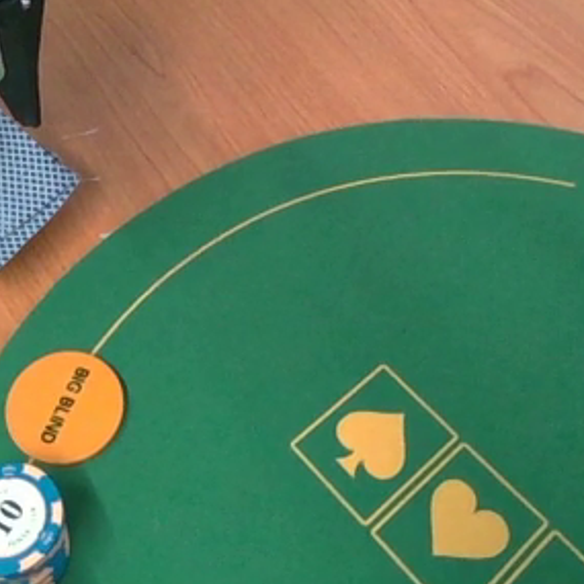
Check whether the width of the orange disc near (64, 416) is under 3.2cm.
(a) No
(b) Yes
a

